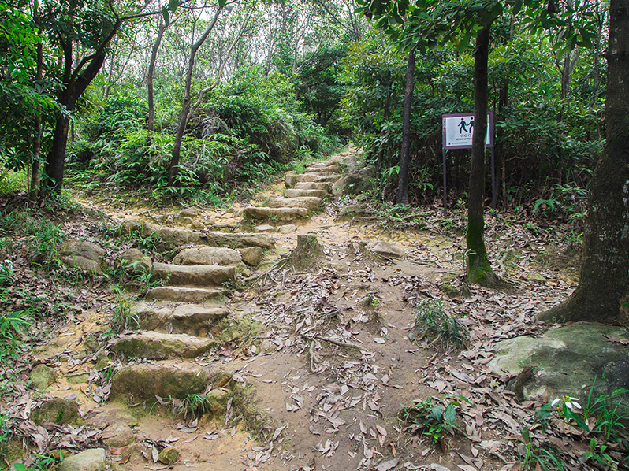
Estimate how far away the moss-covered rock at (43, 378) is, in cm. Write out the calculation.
Edges: (31, 386), (54, 369)
Actual size ≈ 24.5 cm
Apparent size = sqrt((54 - 31)^2 + (386 - 369)^2) = 29 px
Focal length ≈ 390 px
Depth = focal length * actual size / apparent size = 390 * 24.5 / 29 = 329.5 cm
